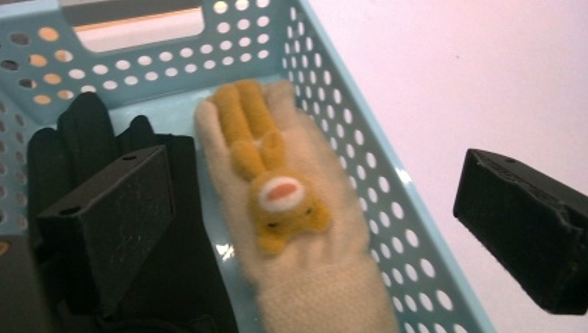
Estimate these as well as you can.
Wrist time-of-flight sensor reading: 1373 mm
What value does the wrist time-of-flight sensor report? 1373 mm
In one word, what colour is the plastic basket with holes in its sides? Blue
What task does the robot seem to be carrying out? It seems to be picking up or putting away gloves in a basket.
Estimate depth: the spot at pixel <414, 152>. About 10.0 inches from the camera.
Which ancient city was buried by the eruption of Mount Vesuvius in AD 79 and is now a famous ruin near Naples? Pompeii
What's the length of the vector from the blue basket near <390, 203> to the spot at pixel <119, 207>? 5.0 inches or so.
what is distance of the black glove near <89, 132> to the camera The camera is 8.2 inches from the black glove near <89, 132>.
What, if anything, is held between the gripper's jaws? Nothing, the jaws are open
